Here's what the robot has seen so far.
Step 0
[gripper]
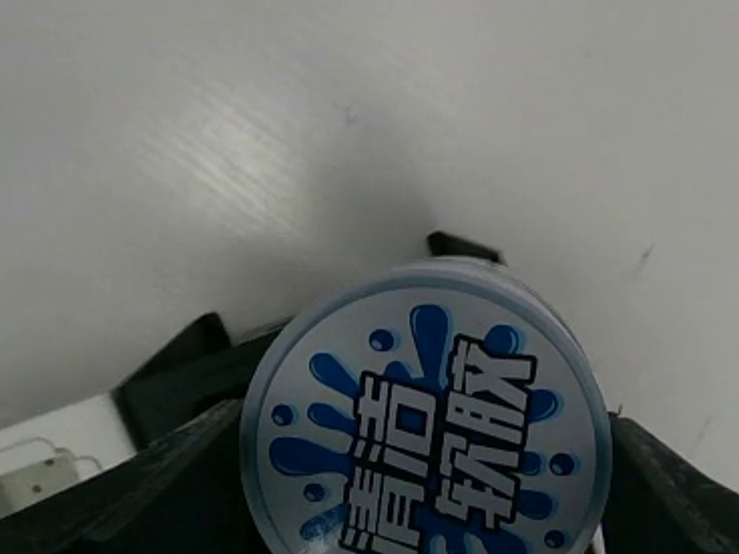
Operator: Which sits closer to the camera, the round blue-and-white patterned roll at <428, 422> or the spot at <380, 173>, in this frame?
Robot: The round blue-and-white patterned roll at <428, 422>
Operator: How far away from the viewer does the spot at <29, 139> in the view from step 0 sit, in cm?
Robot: 33.0 cm
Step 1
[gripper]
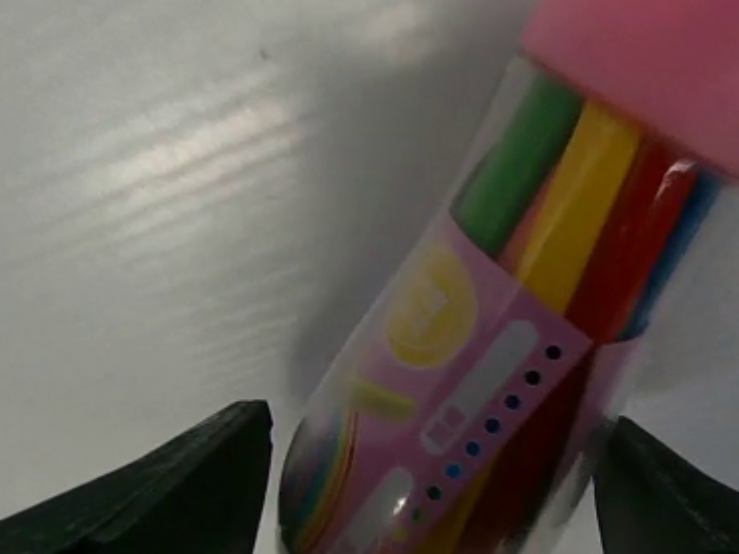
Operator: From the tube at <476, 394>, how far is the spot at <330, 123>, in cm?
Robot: 6.0 cm
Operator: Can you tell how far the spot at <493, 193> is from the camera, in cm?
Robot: 10.9 cm
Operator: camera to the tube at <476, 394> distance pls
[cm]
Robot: 11.1 cm
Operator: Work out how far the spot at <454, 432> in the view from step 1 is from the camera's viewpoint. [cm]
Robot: 11.2 cm
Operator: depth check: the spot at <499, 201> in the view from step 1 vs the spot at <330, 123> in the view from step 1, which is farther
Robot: The spot at <330, 123> in the view from step 1
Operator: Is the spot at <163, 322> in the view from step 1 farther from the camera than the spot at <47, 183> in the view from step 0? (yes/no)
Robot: No
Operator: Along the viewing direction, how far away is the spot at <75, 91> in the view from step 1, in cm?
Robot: 15.1 cm
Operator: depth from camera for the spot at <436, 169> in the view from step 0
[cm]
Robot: 33.8 cm
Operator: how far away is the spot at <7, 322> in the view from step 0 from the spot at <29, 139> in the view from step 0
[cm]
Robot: 7.4 cm
